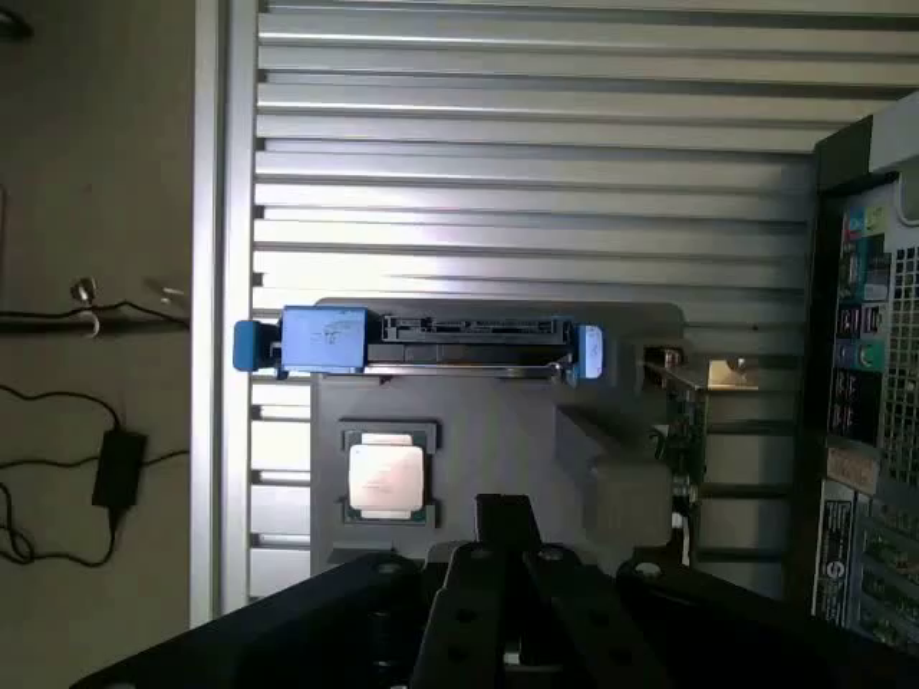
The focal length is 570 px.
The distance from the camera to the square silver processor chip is 31.9 cm.
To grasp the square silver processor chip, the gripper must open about 4.1 cm.
